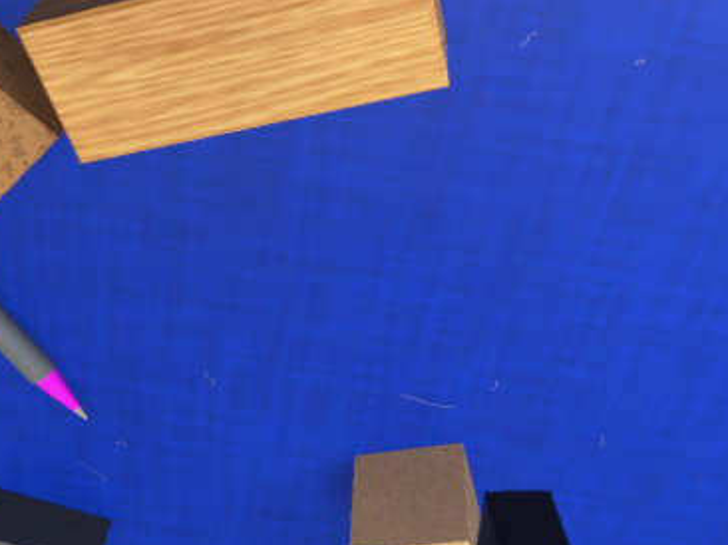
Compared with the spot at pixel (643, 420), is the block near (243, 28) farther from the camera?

no

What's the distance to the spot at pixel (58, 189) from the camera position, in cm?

32.2 cm

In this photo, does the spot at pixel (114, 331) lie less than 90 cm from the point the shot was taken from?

yes

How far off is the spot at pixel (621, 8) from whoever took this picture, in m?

0.277 m

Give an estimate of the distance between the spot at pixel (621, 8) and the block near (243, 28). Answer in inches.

4.5 in

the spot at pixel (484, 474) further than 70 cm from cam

no

